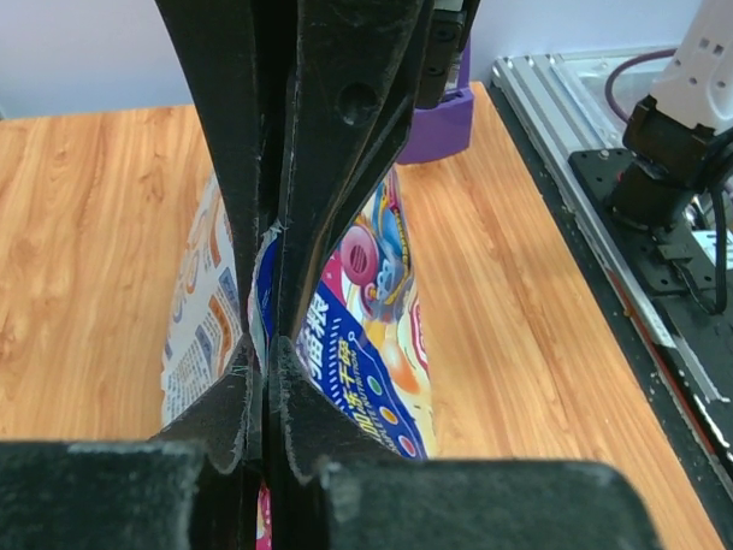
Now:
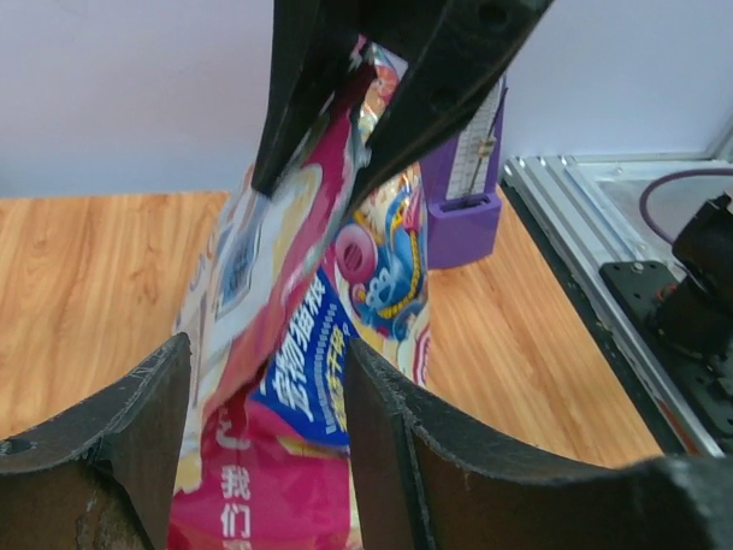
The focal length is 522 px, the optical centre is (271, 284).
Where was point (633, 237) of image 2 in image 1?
[606, 128]
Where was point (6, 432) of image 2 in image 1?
[42, 306]
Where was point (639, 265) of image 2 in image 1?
[606, 152]
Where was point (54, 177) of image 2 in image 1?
[69, 97]
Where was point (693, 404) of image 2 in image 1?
[635, 270]
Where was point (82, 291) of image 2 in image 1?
[98, 194]
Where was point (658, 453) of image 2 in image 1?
[596, 308]
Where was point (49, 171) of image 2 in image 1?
[64, 91]
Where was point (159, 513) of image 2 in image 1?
on the gripper
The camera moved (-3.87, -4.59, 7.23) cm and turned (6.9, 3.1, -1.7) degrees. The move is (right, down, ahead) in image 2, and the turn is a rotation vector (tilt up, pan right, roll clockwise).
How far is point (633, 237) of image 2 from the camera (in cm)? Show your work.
Same point in image 1: (606, 128)
Lens distortion: small
Corrected for the turn = (606, 128) rotated by (-6.9, -3.1, 1.7) degrees = (563, 207)
Parallax in x = 563 - 633 = -70 px
Pixels from centre = 563 - 271 = 292 px
Depth = (focal length * move right - pixels from centre * move ahead) / parallax = (522 * (-3.87) - 292 * 7.23) / (-70) = (-2020.14 - 2111.16) / (-70) = -4131.3 / (-70) = 59.0 cm
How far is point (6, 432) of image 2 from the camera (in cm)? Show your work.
Same point in image 1: (42, 306)
Lens distortion: small
Corrected for the turn = (42, 306) rotated by (-6.9, -3.1, 1.7) degrees = (3, 363)
Parallax in y = 363 - 432 = -69 px
Pixels from centre = 363 - 284 = 79 px
Depth = (focal length * move down - pixels from centre * move ahead) / parallax = (522 * (-4.59) - 79 * 7.23) / (-69) = (-2395.98 - 571.17) / (-69) = -2967.15 / (-69) = 43.0 cm
